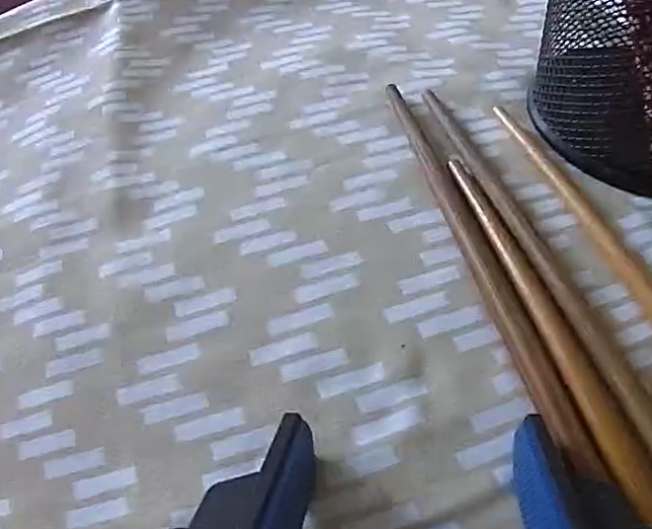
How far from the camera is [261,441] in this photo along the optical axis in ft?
0.425

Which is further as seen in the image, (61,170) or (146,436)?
(61,170)

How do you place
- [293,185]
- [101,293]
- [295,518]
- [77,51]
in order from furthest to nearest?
[77,51] → [293,185] → [101,293] → [295,518]

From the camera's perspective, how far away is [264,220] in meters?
0.172

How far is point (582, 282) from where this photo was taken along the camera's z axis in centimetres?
14.9

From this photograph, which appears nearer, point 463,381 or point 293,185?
point 463,381

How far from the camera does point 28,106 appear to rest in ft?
0.725

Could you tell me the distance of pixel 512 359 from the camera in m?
0.137

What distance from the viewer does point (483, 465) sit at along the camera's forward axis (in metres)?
0.121

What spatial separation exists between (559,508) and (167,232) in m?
0.130

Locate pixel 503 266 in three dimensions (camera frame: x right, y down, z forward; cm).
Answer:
(4.6, 0.1, 15.3)

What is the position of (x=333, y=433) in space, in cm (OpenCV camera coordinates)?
(0.1, 3.7, 12.9)

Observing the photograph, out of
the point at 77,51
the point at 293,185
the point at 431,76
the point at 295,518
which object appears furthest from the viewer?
the point at 77,51

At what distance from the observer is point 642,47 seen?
140 mm

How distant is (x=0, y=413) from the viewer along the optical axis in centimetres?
13.7

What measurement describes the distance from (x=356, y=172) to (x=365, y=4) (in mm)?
115

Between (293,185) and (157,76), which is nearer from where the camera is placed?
(293,185)

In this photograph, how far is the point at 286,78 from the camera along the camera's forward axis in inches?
8.57

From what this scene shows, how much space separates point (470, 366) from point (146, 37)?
19.4 centimetres

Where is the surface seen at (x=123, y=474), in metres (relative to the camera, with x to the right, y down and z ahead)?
(-0.046, 0.046, 0.126)

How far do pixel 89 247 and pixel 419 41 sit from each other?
14.8cm

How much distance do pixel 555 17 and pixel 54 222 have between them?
16.7cm

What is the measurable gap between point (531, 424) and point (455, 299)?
45mm
